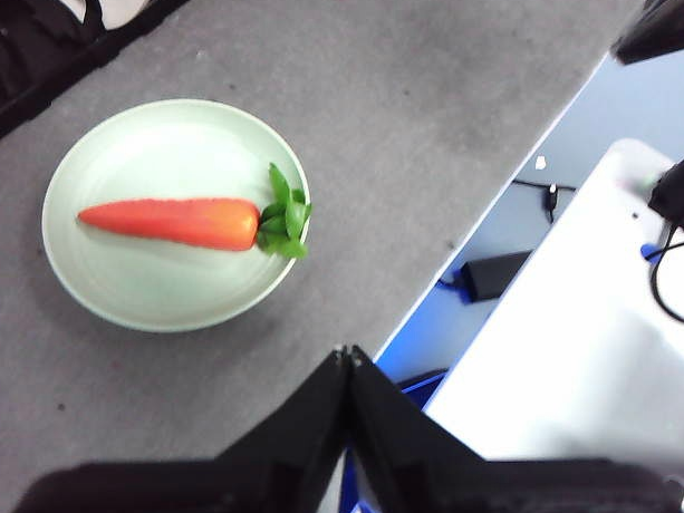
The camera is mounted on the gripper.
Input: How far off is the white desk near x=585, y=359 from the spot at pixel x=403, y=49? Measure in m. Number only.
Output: 0.336
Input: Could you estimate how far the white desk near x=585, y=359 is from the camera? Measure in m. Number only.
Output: 0.398
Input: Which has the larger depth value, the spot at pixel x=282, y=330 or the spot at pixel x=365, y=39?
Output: spot at pixel x=365, y=39
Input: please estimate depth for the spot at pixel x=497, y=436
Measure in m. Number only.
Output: 0.367
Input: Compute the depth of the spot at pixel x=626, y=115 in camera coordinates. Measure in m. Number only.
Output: 1.433
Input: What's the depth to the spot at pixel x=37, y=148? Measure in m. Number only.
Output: 0.434
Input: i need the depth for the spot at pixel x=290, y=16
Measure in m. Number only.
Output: 0.511
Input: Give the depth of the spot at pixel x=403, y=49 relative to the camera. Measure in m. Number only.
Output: 0.510
